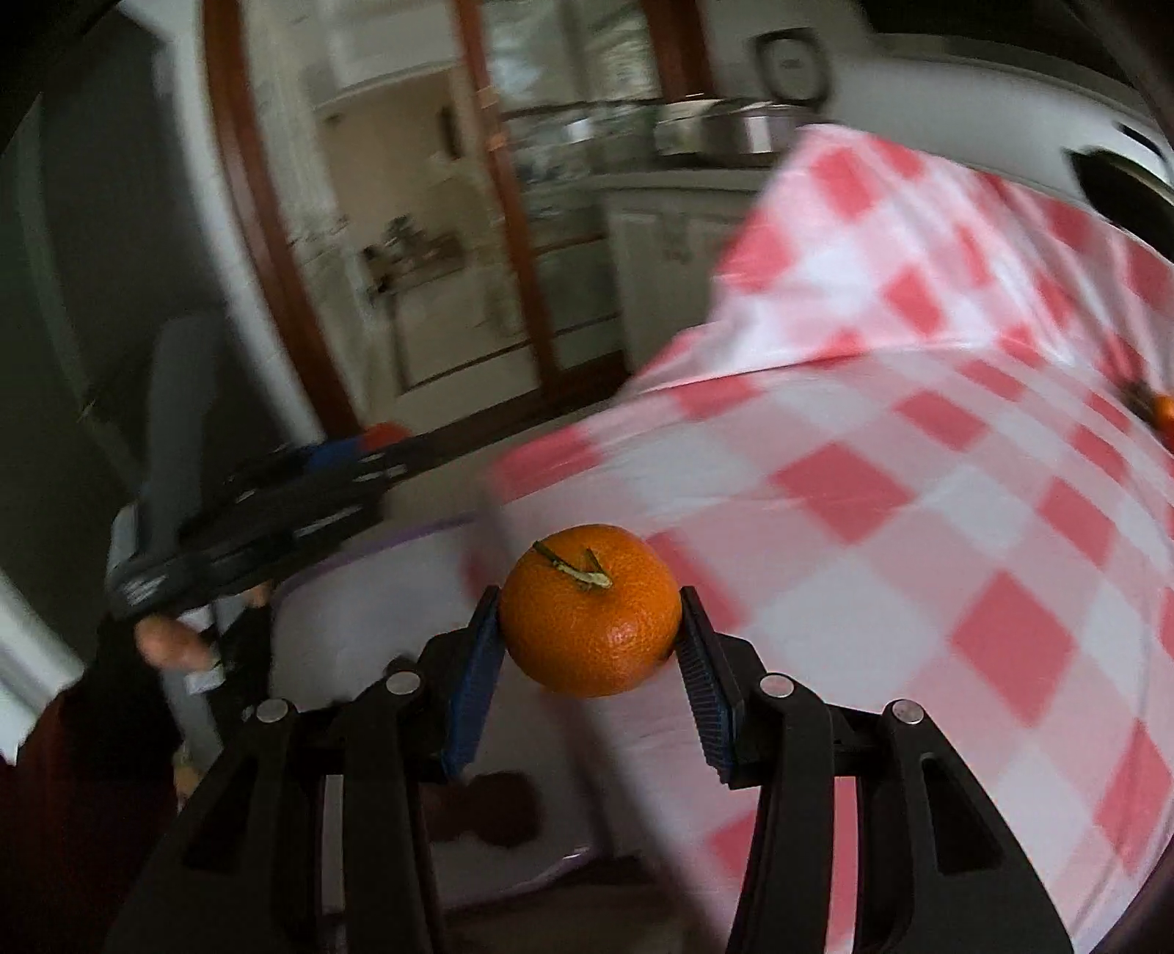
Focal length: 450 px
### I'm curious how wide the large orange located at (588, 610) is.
43 mm

